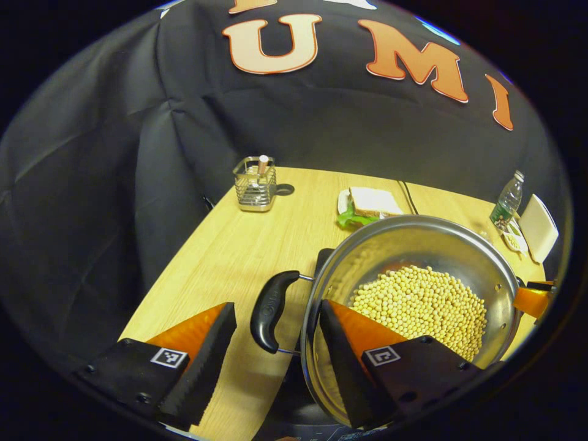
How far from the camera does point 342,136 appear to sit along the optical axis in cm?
48.5

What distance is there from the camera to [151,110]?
1.382 feet

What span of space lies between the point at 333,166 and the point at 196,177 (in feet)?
1.632

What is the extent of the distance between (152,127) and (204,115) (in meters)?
0.188

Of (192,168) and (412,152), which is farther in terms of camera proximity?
(192,168)

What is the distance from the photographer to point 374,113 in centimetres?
41.4

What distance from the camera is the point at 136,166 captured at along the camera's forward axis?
45.1cm

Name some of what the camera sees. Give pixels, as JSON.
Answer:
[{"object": "wire holder", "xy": [254, 184]}, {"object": "steel pot", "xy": [421, 245]}]

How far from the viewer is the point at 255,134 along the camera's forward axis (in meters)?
0.530

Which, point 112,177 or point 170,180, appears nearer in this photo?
point 112,177

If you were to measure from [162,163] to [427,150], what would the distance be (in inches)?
33.47

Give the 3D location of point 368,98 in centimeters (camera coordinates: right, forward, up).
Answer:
(20.3, 38.8, 35.7)

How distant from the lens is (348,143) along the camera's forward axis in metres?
0.494

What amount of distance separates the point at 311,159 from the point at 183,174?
46.4 cm

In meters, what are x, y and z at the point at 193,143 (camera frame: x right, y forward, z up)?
(-0.340, 0.563, 0.306)

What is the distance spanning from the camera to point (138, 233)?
51.0cm

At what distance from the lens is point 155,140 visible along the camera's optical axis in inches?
18.99
